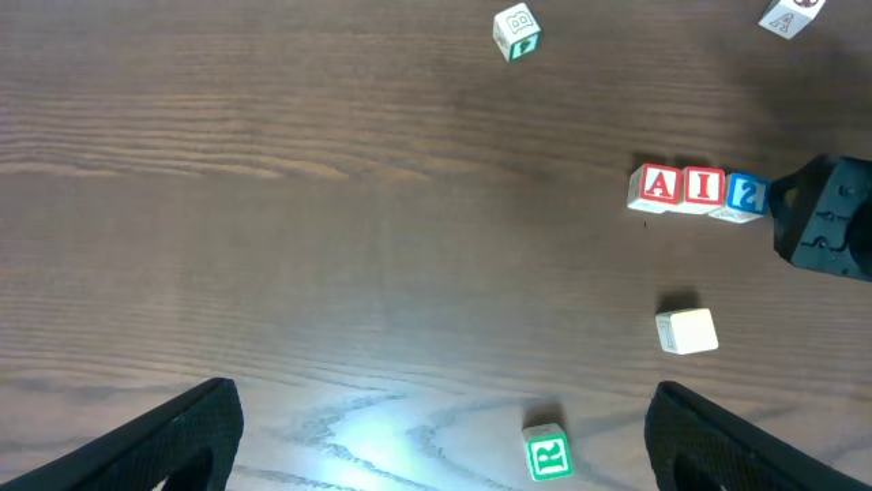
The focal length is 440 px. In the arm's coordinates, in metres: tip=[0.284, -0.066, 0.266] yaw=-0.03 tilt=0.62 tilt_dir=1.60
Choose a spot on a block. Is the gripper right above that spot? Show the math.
Block: at (686, 326)
Going straight down, the gripper lands at: (451, 341)
Error right in the image ≈ 0.175 m
Error up in the image ≈ 0.014 m
Image right, in the arm's axes = (cos(yaw), sin(yaw)) = (cos(-0.03), sin(-0.03)) = (1.000, -0.030)
Image up, in the arm's axes = (-sin(yaw), cos(yaw)) = (0.030, 1.000)
Move = error right · image right + error up · image up = 0.175 · (1.000, -0.030) + 0.014 · (0.030, 1.000) = (0.175, 0.009) m
Target = tip + move = (0.284, -0.066) + (0.175, 0.009) = (0.459, -0.057) m
Distance to move = √(0.175² + 0.009²) = 0.175 m
Lined up (within 0.02 m)? 0.175 ≥ 0.02, so no
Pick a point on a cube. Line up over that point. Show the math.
Cube: at (549, 457)
Going straight down, the gripper lands at: (451, 341)
Error right in the image ≈ 0.071 m
Error up in the image ≈ -0.080 m
Image right, in the arm's axes = (cos(yaw), sin(yaw)) = (cos(-0.03), sin(-0.03)) = (1.000, -0.030)
Image up, in the arm's axes = (-sin(yaw), cos(yaw)) = (0.030, 1.000)
Move = error right · image right + error up · image up = 0.071 · (1.000, -0.030) + (-0.080) · (0.030, 1.000) = (0.069, -0.082) m
Target = tip + move = (0.284, -0.066) + (0.069, -0.082) = (0.353, -0.148) m
Distance to move = √(0.069² + (-0.082)²) = 0.107 m
Lined up to begin with (within 0.02 m)? 0.107 ≥ 0.02, so no
